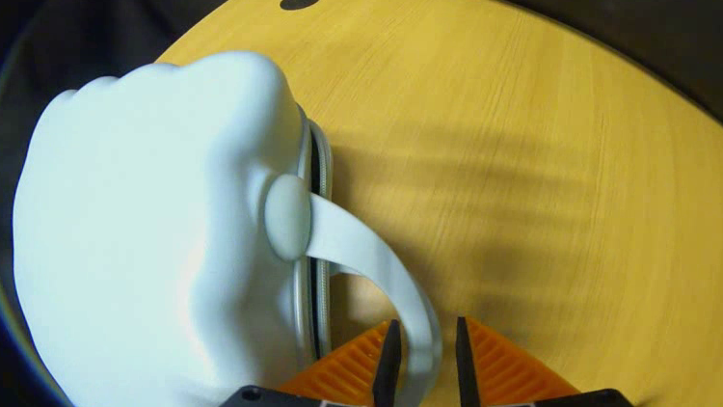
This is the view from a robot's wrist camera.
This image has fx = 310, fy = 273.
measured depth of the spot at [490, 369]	87 mm
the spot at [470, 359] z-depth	97 mm
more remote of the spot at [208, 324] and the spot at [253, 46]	the spot at [253, 46]
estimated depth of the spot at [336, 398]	80 mm
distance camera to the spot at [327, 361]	103 mm
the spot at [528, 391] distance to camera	69 mm
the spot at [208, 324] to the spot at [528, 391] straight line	111 mm
